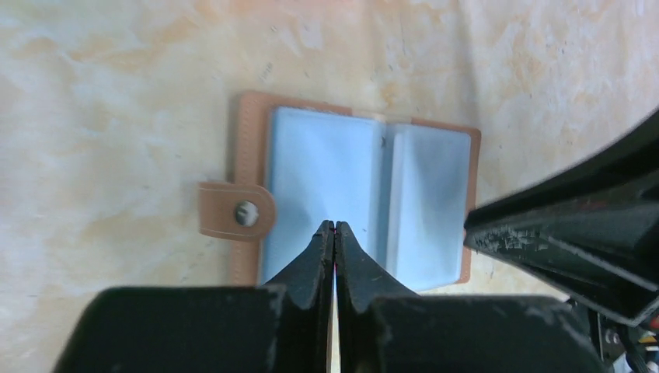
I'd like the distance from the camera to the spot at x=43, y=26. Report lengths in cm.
about 12 cm
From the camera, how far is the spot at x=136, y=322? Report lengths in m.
about 0.03 m
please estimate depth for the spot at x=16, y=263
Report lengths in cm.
about 12 cm
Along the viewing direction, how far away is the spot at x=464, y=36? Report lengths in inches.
about 9 in
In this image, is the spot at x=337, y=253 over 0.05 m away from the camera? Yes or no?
yes
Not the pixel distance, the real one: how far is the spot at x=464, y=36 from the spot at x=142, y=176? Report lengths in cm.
about 20 cm
